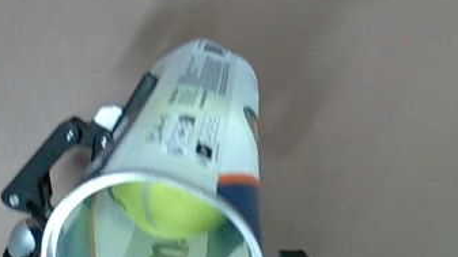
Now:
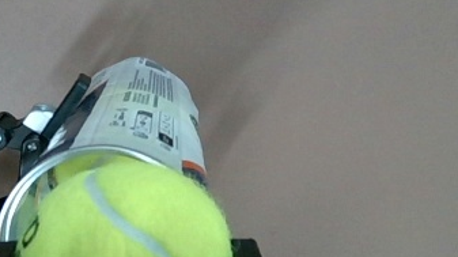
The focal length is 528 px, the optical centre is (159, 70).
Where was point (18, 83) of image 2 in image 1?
[87, 70]
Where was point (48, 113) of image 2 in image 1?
[117, 109]
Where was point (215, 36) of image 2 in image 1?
[288, 6]
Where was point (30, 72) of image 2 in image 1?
[99, 59]
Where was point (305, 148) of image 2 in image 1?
[395, 120]
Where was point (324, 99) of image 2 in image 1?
[414, 66]
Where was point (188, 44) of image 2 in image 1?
[259, 17]
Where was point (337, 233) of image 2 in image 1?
[437, 209]
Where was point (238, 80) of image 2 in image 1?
[317, 52]
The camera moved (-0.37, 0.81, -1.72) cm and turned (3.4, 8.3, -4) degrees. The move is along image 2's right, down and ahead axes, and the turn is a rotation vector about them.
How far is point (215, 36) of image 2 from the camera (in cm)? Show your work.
In image 1: (288, 6)
Lens distortion: small
Without the rotation = (288, 6) rotated by (-3.4, -8.3, 4) degrees = (212, 45)
Disparity in y = 45 - 36 = 9 px, too small to triangulate
Depth by eye ≈ 40.1 cm
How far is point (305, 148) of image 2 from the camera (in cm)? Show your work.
In image 1: (395, 120)
Lens distortion: small
Without the rotation = (395, 120) rotated by (-3.4, -8.3, 4) degrees = (305, 162)
Disparity in y = 162 - 148 = 14 px
Pixels from centre = 162 - 70 = 92 px
Depth = (focal length · move down - pixels from centre · move ahead) / disparity = (528 · 0.81 - 92 · (-1.72)) / 14 = (427.68 - (-158.24)) / 14 = 585.92 / 14 = 41.9 cm
